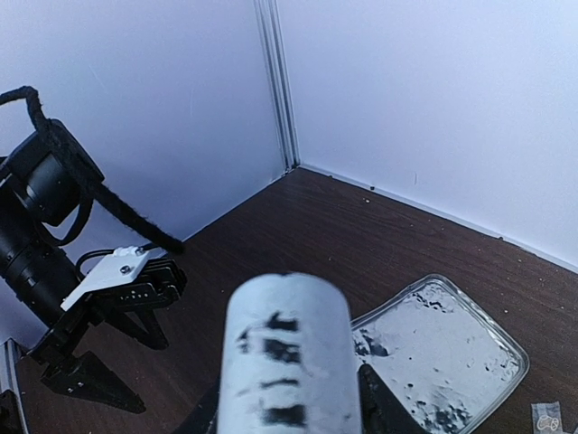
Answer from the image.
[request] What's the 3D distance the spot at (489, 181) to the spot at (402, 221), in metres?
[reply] 0.162
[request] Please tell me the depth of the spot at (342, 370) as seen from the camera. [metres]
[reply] 0.068
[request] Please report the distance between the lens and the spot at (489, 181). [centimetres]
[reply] 41.9
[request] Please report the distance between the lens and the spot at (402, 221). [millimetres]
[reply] 495
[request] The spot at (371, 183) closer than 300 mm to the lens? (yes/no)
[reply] No
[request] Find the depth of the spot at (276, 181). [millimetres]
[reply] 645
